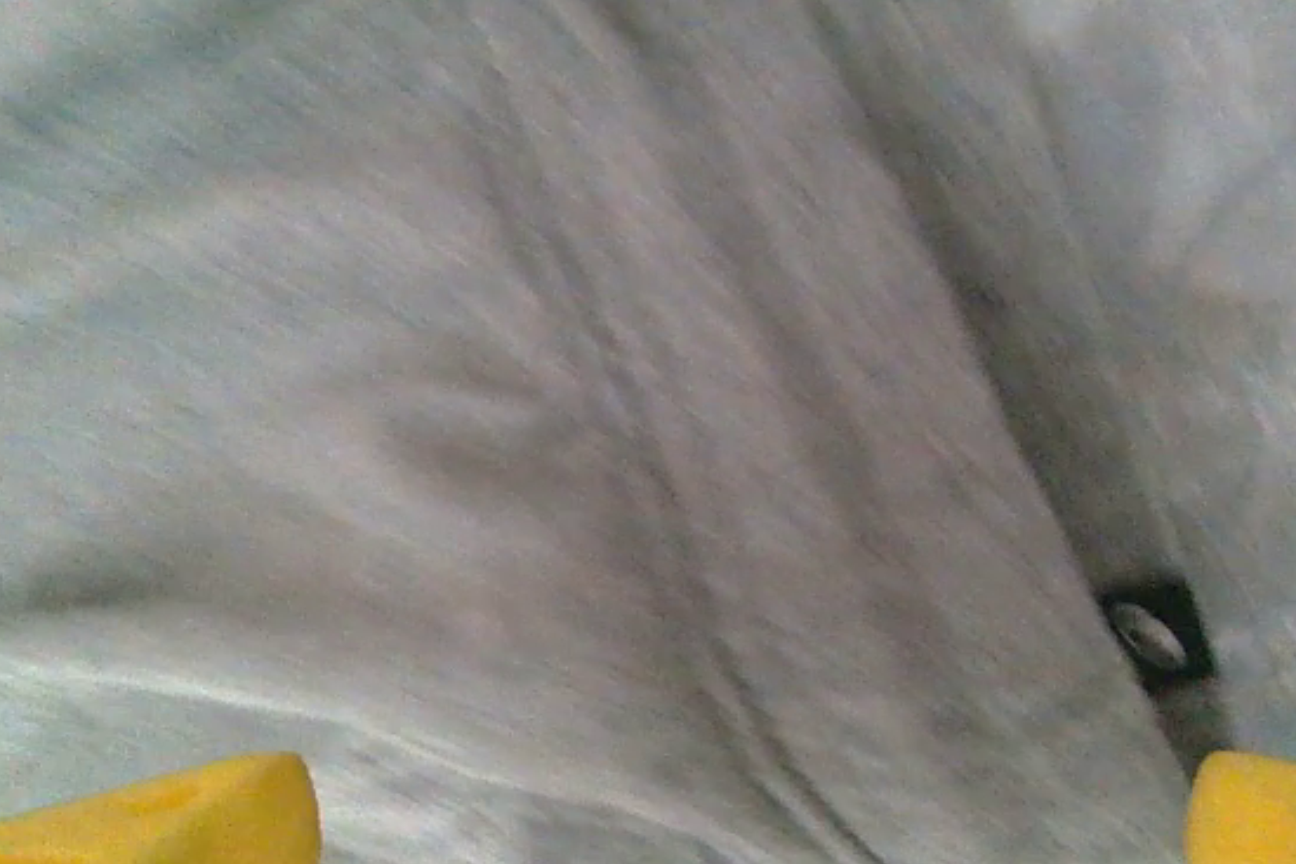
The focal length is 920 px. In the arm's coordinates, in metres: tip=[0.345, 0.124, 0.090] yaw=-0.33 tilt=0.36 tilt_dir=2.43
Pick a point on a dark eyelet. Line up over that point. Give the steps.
Dark eyelet: pixel (1153, 632)
Spot straight below the gripper: (881, 547)
Gap right in the picture ≈ 0.045 m
Gap up in the picture ≈ -0.014 m
Picture right, in the arm's axes = (cos(yaw), sin(yaw)) = (cos(-0.33), sin(-0.33)) = (0.946, -0.324)
Picture up, in the arm's axes = (-sin(yaw), cos(yaw)) = (0.324, 0.946)
Move = gap right × picture right + gap up × picture up = 0.045 × (0.946, -0.324) + (-0.014) × (0.324, 0.946) = (0.038, -0.028) m
Goal = tip + move = (0.345, 0.124) + (0.038, -0.028) = (0.383, 0.096) m
Distance to move = √(0.038² + (-0.028)²) = 0.047 m
Lined up to begin with (within 0.02 m)? 0.047 ≥ 0.02, so no
